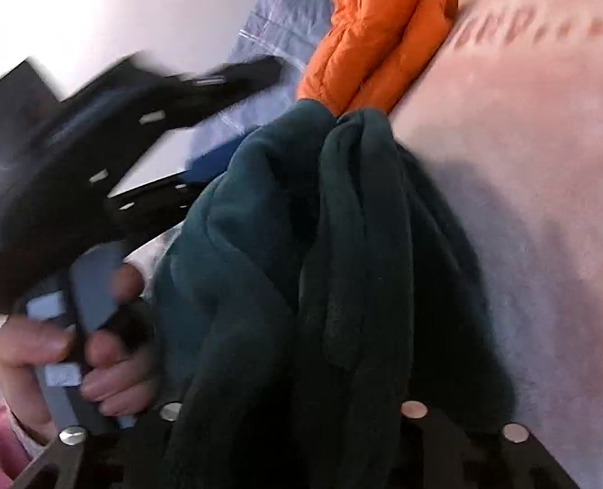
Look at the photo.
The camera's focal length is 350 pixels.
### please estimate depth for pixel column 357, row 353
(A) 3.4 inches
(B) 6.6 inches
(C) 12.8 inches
(A) 3.4 inches

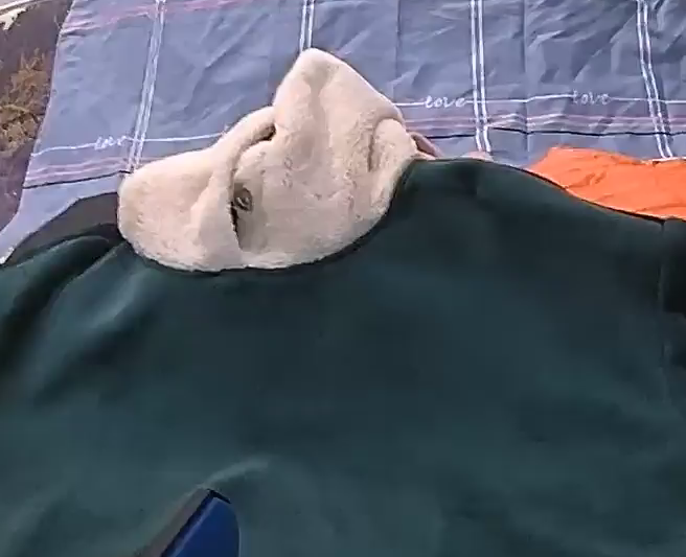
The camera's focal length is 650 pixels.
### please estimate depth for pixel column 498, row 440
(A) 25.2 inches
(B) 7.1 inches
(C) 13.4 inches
(C) 13.4 inches

